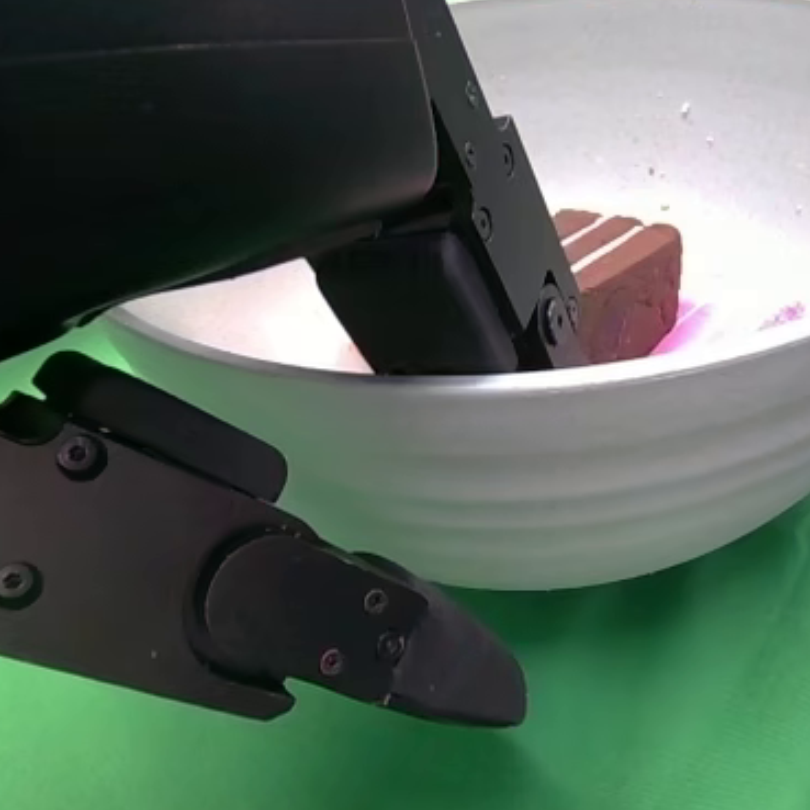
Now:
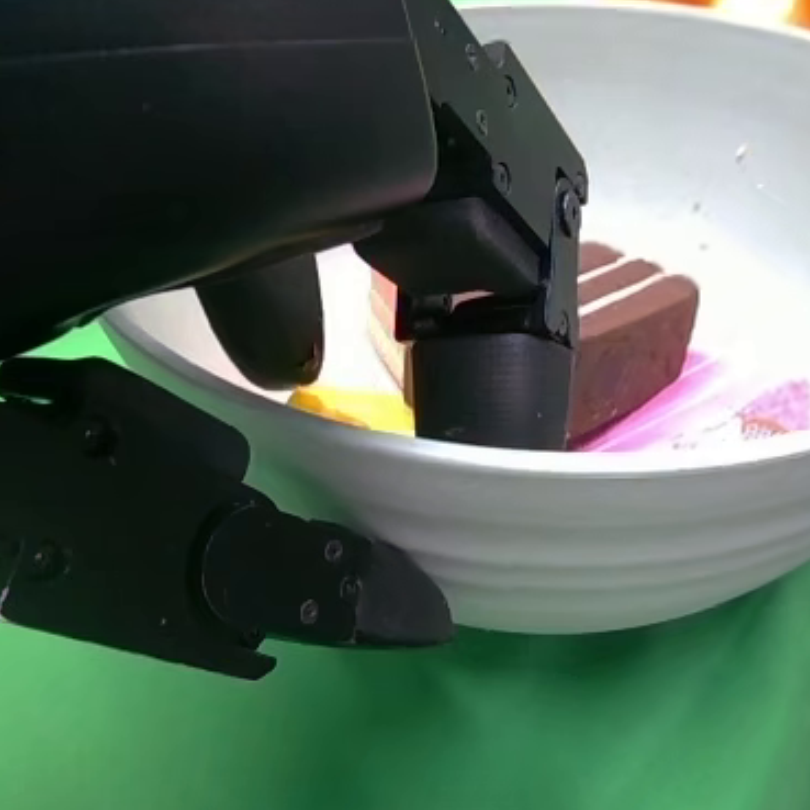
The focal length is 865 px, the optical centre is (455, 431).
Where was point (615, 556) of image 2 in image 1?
[639, 512]
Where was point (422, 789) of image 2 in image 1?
[463, 794]
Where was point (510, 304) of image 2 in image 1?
moved
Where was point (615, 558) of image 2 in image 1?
[639, 514]
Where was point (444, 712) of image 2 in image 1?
hidden
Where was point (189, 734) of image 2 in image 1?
[217, 757]
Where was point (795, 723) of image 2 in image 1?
out of view
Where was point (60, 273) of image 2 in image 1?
on the gripper
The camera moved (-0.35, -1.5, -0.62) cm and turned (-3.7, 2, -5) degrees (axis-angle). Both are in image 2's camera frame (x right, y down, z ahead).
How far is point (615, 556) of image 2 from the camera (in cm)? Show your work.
Match in image 1: (639, 512)
Lens distortion: small
Without the rotation = (639, 512) rotated by (3.7, -2, 5) degrees = (602, 470)
Shift in y = 470 - 556 = -86 px
Pixels from centre = 470 - 431 = 39 px
Depth = (focal length * move down - pixels from centre * move ahead) / shift = (865 * (-1.5) - 39 * (-0.62)) / (-86) = (-1297.5 - (-24.18)) / (-86) = -1273.32 / (-86) = 14.8 cm
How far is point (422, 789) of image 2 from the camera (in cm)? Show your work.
Match in image 1: (463, 794)
Lens distortion: small
Without the rotation = (463, 794) rotated by (3.7, -2, 5) degrees = (404, 728)
Shift in y = 728 - 789 = -61 px
Pixels from centre = 728 - 431 = 297 px
Depth = (focal length * move down - pixels from centre * move ahead) / shift = (865 * (-1.5) - 297 * (-0.62)) / (-61) = (-1297.5 - (-184.14)) / (-61) = -1113.36 / (-61) = 18.3 cm
